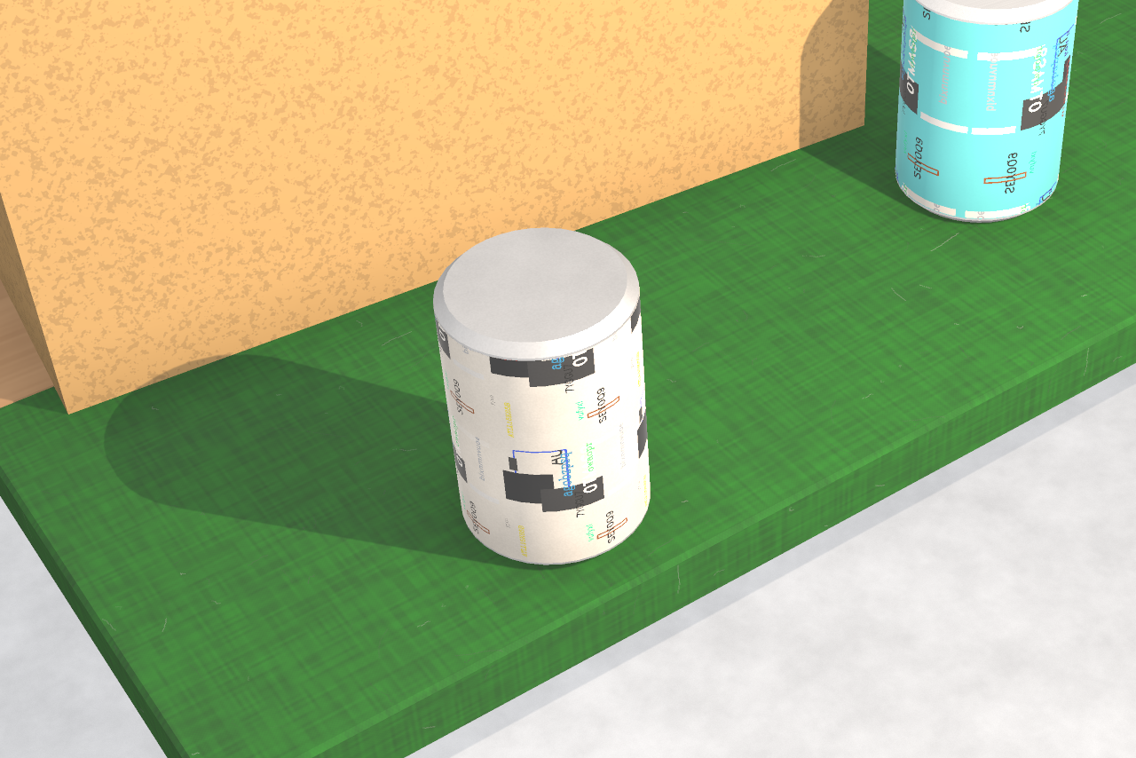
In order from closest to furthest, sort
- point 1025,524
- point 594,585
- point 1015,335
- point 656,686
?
1. point 594,585
2. point 1015,335
3. point 656,686
4. point 1025,524

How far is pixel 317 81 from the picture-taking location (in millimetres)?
811

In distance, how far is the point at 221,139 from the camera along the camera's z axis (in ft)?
2.644

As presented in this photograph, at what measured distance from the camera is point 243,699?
0.722m

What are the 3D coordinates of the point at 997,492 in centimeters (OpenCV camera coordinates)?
(40.1, 10.6, 187.8)

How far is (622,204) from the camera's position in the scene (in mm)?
927

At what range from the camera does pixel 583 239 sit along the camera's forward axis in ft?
2.407

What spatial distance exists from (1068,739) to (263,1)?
43.93 inches

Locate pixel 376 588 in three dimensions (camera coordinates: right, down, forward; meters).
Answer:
(-0.072, 0.079, 0.759)

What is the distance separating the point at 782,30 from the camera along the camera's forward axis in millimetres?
913

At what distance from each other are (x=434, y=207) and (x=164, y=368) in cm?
13.5

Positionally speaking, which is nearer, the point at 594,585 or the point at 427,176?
the point at 594,585

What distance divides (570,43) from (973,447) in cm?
24.2

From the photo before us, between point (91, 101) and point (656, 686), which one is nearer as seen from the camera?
point (91, 101)

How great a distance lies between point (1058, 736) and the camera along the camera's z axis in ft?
5.440

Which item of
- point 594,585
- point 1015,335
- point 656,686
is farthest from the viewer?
point 656,686

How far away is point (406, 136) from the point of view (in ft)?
2.781

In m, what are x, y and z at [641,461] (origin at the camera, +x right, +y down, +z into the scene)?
(0.027, 0.031, 0.754)

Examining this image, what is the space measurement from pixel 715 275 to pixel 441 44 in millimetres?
161

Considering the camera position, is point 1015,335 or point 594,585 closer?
point 594,585

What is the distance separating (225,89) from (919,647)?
110.0 cm

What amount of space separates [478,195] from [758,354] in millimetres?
144

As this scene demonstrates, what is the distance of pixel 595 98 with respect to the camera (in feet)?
2.901
